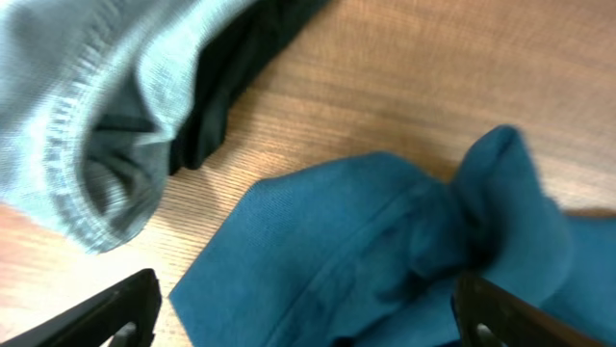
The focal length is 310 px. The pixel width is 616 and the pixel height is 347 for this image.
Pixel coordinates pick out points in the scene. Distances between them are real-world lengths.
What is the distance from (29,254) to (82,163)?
0.391 ft

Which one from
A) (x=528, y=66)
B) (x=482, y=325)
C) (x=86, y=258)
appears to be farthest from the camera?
(x=528, y=66)

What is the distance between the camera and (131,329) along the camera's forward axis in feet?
0.268

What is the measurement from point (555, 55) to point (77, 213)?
28.6cm

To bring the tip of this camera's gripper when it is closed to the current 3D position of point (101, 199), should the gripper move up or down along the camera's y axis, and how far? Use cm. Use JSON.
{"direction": "up", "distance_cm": 2.4}

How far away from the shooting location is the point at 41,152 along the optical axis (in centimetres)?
11.1

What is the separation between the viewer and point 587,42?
0.690 feet

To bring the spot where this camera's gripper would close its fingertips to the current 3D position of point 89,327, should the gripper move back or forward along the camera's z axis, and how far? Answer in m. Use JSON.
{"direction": "back", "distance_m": 0.030}

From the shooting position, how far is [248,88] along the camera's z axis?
0.187m

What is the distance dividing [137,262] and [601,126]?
32.3 centimetres

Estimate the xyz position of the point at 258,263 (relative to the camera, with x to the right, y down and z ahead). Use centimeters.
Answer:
(-3.0, 5.4, 18.9)

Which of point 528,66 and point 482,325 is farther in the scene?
point 528,66

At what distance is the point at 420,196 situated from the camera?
0.190 m

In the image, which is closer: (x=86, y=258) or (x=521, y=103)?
(x=86, y=258)

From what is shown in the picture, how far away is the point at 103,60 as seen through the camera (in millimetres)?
119

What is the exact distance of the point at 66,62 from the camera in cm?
11.3

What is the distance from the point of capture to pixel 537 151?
21.3 cm

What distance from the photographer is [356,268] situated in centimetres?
19.0

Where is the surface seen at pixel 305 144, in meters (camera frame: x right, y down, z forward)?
(-0.002, -0.019, 0.196)

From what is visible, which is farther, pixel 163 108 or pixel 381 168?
pixel 381 168

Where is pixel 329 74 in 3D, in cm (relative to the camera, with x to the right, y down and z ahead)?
(1.3, -6.2, 19.4)

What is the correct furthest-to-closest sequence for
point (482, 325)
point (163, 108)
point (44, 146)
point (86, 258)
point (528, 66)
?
point (528, 66), point (86, 258), point (163, 108), point (44, 146), point (482, 325)

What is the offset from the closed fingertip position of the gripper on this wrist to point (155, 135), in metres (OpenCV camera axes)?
(-0.068, -0.051, 0.045)

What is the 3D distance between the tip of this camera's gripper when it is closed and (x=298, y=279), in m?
0.099

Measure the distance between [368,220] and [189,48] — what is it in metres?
0.132

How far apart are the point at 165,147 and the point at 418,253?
6.03 inches

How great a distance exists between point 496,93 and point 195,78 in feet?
0.618
